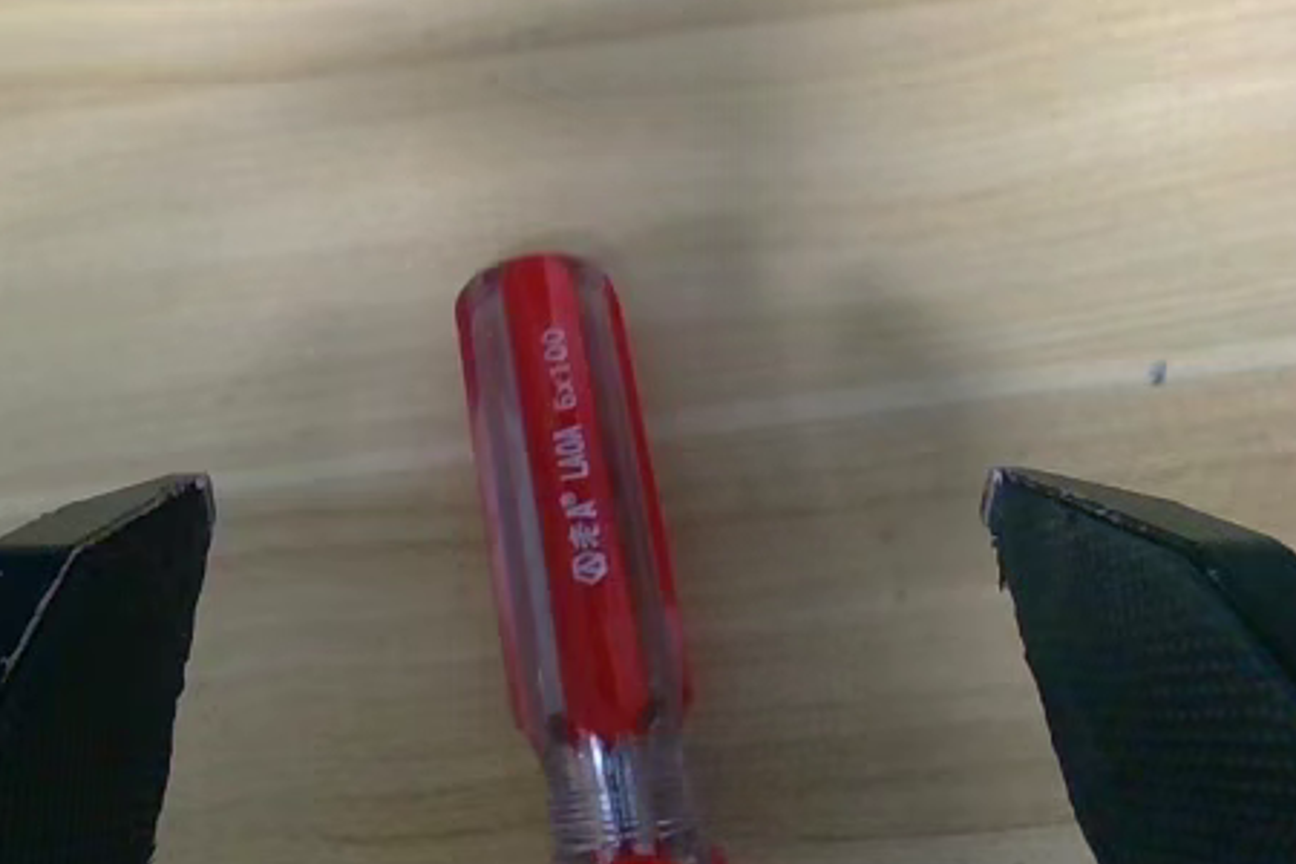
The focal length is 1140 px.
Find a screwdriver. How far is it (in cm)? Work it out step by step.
Position in the image: (577, 583)
Opposite edges: (507, 689), (687, 663)
Size in the image = sqrt((687 - 507)**2 + (689 - 663)**2) = 182 px
True size ~ 2.1 cm
Depth = focal length * true size / size in the image = 1140 * 2.1 / 182 = 13.2 cm
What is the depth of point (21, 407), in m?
0.16
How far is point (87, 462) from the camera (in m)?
0.16
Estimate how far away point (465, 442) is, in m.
0.15
